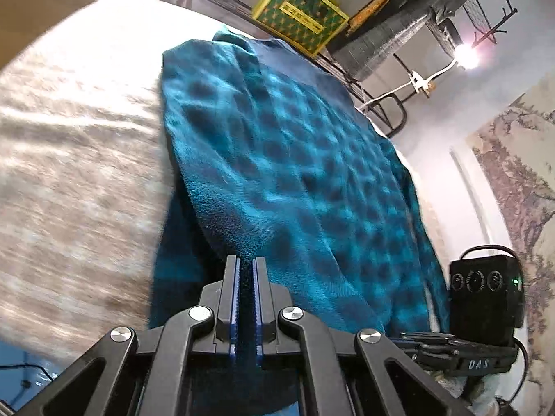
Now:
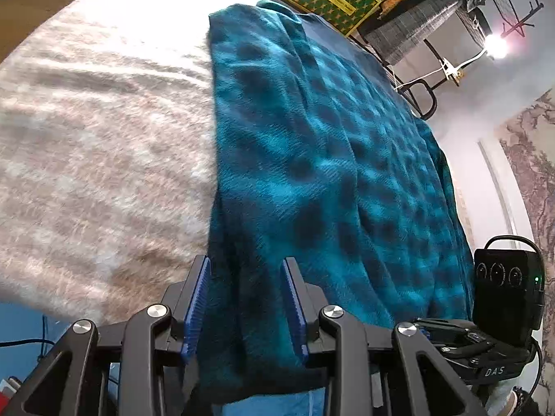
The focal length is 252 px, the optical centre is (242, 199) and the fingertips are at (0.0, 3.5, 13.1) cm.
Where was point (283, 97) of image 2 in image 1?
[227, 139]
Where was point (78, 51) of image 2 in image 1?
[38, 99]
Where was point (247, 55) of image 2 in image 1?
[196, 95]
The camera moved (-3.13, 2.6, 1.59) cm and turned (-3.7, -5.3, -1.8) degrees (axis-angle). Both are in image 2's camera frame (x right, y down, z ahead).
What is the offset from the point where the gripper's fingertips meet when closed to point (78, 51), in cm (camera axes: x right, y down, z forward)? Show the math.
Match in image 1: (38, 99)
Lens distortion: too large to triangulate
Depth ≈ 18.0 cm
Right of the camera ≈ -16.5 cm
Down from the camera ≈ -15.0 cm
From the fingertips = (right, down, depth) − fingertips = (-16.5, -15.0, 18.0) − (0.0, 3.5, 13.1) = (-16.5, -18.5, 4.9) cm
Would closing now pinch that exact spot? no
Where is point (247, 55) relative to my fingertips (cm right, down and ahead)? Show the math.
Match in image 1: (196, 95)
Lens distortion: too large to triangulate
Depth ≈ 25.4 cm
Right of the camera ≈ 0.6 cm
Down from the camera ≈ -16.5 cm
From the fingertips = (right, down, depth) − fingertips = (0.6, -16.5, 25.4) − (0.0, 3.5, 13.1) = (0.6, -20.0, 12.3) cm
Would closing now pinch that exact spot? no
